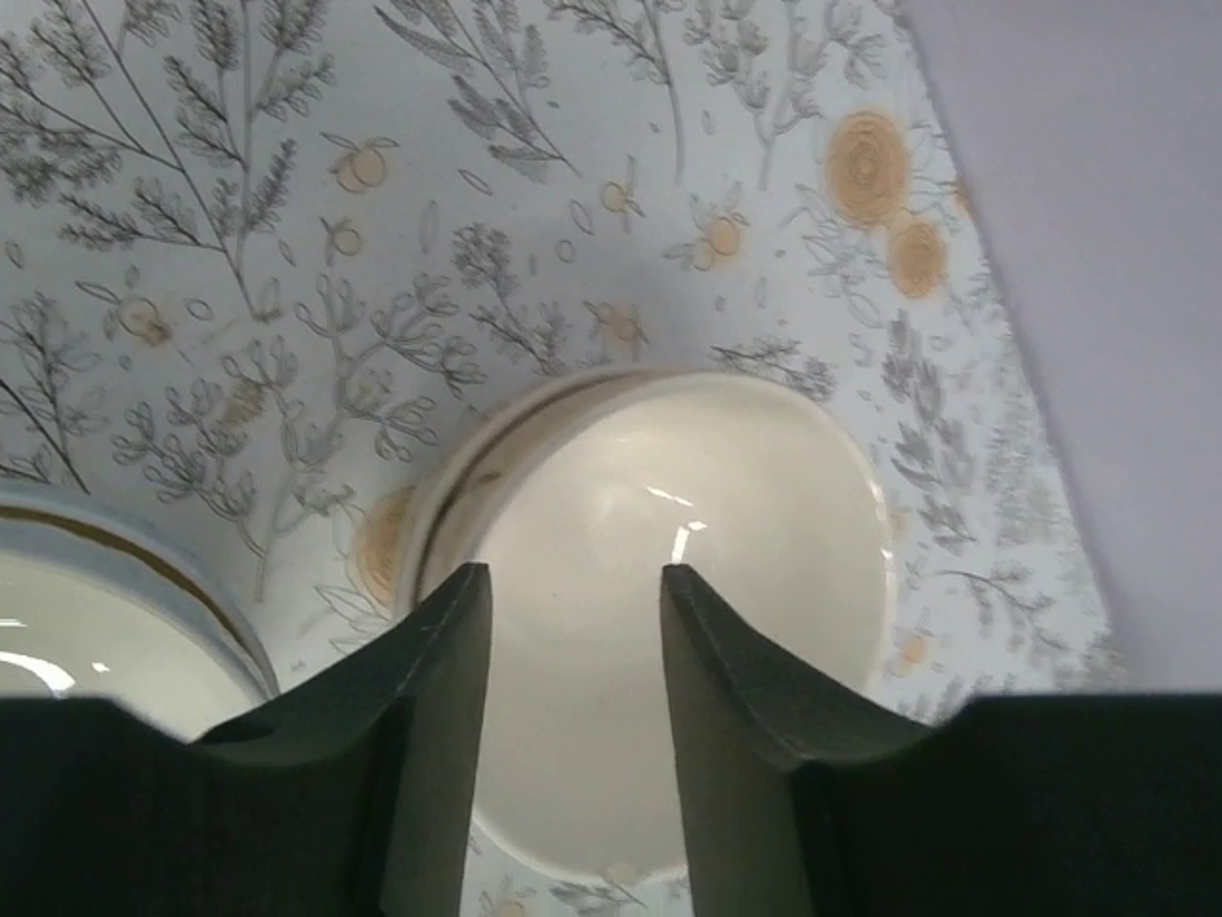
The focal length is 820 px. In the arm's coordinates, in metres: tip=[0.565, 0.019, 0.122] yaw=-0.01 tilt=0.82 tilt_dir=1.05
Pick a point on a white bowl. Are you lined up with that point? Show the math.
White bowl: pixel (646, 469)
Where the gripper would land if lowered straight down: (421, 475)
Error right in the picture: about 0.059 m
Error up in the picture: about 0.002 m
Picture right, in the arm's axes = (cos(yaw), sin(yaw)) = (cos(-0.01), sin(-0.01)) = (1.000, -0.010)
Picture up, in the arm's axes = (-sin(yaw), cos(yaw)) = (0.010, 1.000)
Move = error right * picture right + error up * picture up = 0.059 * (1.000, -0.010) + 0.002 * (0.010, 1.000) = (0.059, 0.001) m
Goal = tip + move = (0.565, 0.019) + (0.059, 0.001) = (0.624, 0.020) m
Distance to move = sqrt(0.059^2 + 0.001^2) = 0.059 m
Lined up (within 0.02 m)? 0.059 >= 0.02, so no
